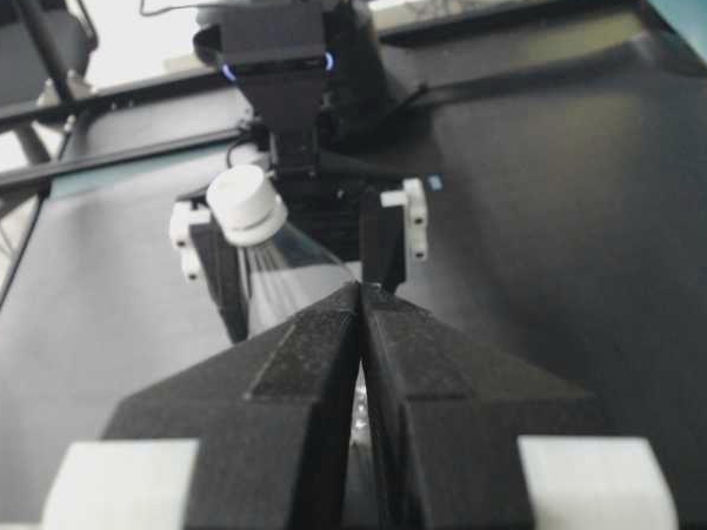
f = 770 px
> Pixel [469, 138] vs pixel [466, 378], which is nearer the lens? Return JSON.
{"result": "pixel [466, 378]"}
> how far is it pixel [644, 437] to pixel [7, 126]
Report lengths in centimetres. Return JSON.
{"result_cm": 80.3}
> Can you measure pixel [207, 483] to pixel [626, 91], in centimetres? Return JSON.
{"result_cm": 74.5}
> depth from camera for pixel [644, 437]
Report lengths in centimetres. Return JSON.
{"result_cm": 44.4}
> How far is pixel [626, 91] from me, looking through this camera, in centimetres? Return JSON.
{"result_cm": 74.2}
